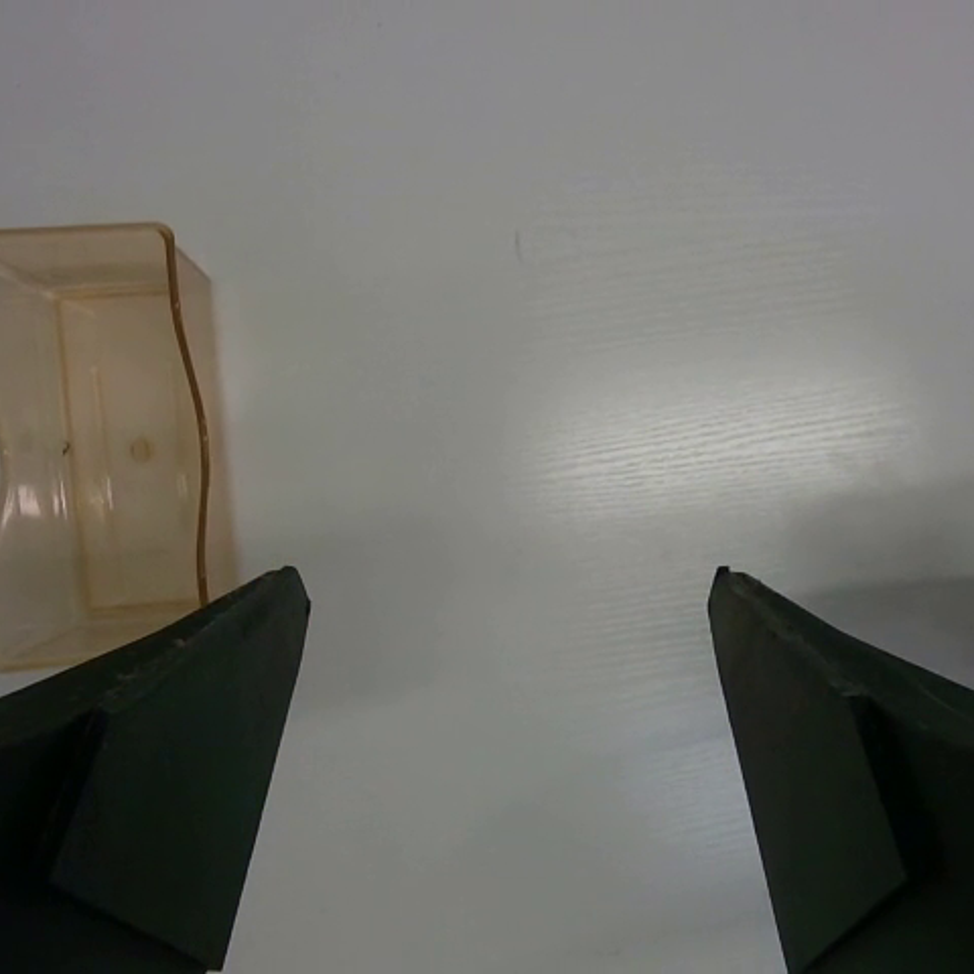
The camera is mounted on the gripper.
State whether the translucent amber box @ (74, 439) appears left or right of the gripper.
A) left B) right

A

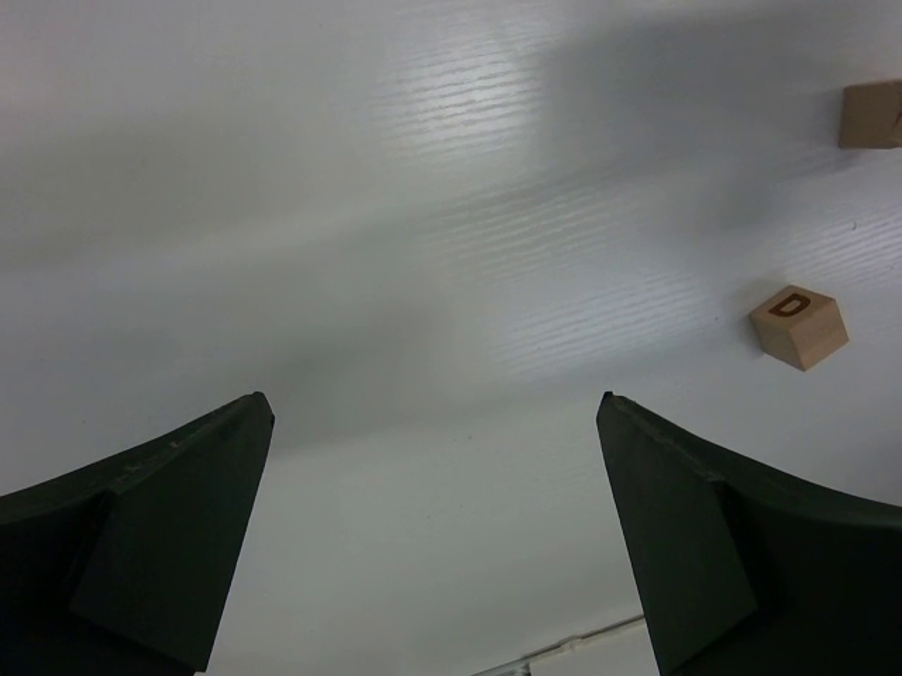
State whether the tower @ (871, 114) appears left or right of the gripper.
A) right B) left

A

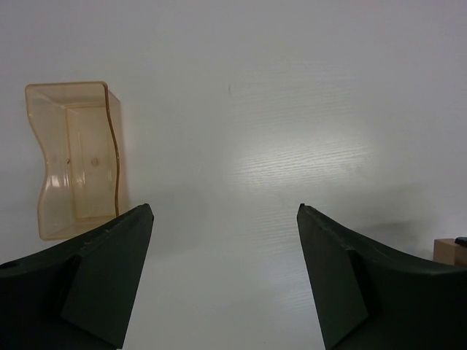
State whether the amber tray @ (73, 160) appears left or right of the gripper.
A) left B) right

A

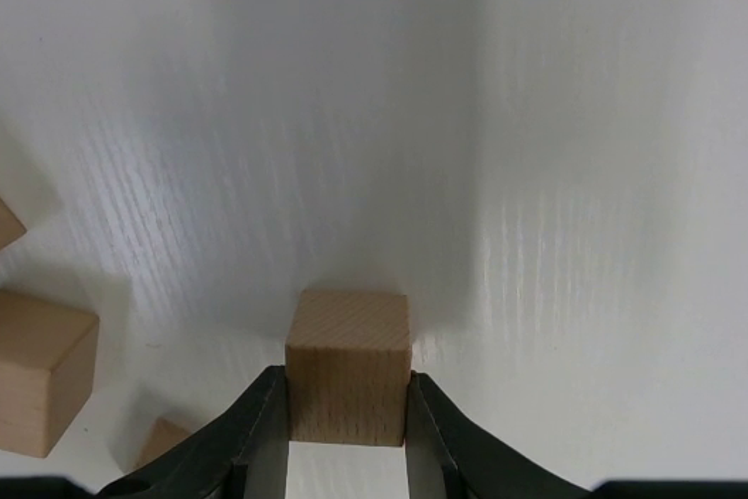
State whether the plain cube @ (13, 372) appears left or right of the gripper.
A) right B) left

B

